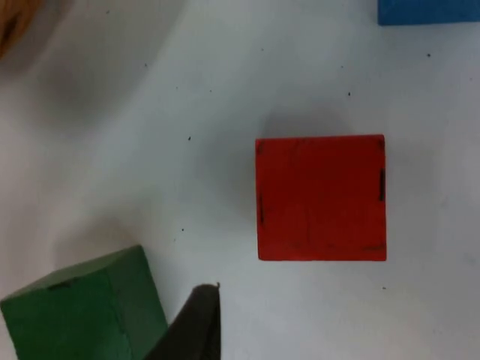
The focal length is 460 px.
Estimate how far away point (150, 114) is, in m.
0.231
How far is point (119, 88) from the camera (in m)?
0.231
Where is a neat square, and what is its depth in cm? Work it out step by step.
Position in the image: (322, 198)
Opposite edges: (256, 199), (385, 197)
Apparent size = sqrt((385 - 256)**2 + (199 - 197)**2) = 129 px
Physical size ~ 4.9 cm
Depth = focal length * physical size / apparent size = 460 * 4.9 / 129 = 17.5 cm
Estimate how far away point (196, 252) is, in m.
0.234
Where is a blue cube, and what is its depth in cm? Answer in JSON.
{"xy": [427, 11], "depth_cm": 19.7}
